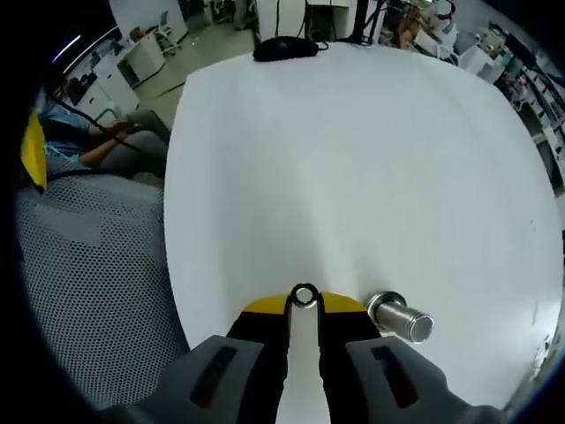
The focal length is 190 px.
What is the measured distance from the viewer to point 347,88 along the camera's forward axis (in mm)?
211

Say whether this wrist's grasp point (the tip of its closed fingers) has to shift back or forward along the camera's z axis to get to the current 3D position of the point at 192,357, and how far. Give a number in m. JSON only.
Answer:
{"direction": "back", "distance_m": 0.084}

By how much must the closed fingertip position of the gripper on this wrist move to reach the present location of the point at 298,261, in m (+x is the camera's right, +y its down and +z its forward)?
(-0.009, -0.015, 0.023)

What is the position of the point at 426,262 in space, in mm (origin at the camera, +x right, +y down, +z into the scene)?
(126, 49, 143)

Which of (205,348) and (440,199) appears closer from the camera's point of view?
(205,348)

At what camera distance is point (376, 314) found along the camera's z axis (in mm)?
115

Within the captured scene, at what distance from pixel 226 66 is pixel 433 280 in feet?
1.43

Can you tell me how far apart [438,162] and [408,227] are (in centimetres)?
10.5

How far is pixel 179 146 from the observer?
0.19 metres

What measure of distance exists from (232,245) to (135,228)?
11.9cm

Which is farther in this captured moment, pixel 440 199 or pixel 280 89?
pixel 280 89

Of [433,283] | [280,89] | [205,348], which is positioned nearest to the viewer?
[205,348]

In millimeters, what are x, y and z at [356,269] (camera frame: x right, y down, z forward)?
(51, 48, 146)

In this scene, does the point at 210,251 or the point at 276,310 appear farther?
the point at 210,251

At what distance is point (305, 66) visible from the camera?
231 millimetres

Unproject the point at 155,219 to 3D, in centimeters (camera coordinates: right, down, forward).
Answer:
(-15.6, 0.8, 16.6)

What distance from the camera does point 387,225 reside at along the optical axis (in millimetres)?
156

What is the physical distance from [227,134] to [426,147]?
0.24 m

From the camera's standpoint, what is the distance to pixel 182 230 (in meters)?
0.16

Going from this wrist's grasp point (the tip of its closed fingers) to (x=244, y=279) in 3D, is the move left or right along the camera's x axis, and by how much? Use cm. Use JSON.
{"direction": "left", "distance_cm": 5.5}

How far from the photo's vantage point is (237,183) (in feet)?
0.57

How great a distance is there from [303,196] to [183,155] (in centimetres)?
15.3

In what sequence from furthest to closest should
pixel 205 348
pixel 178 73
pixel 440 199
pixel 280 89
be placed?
pixel 178 73
pixel 280 89
pixel 440 199
pixel 205 348

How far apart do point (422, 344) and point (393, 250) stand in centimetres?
10.9

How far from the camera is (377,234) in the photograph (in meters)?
0.15

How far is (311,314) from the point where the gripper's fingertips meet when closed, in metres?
0.03

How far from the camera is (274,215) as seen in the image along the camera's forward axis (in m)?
0.16
